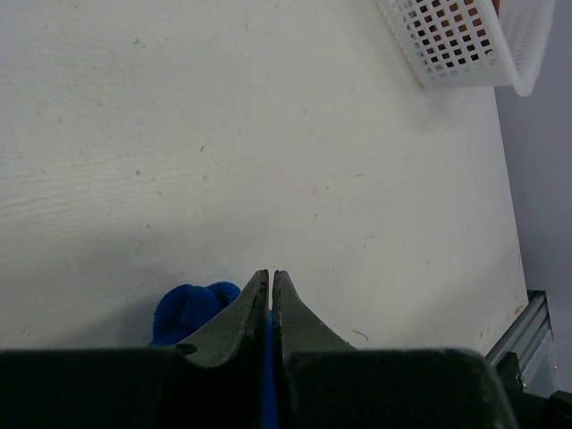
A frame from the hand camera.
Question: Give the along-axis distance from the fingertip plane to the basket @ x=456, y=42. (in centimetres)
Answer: Still 27.4 centimeters.

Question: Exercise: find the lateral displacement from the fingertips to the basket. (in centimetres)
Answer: Probably 17.3 centimeters right.

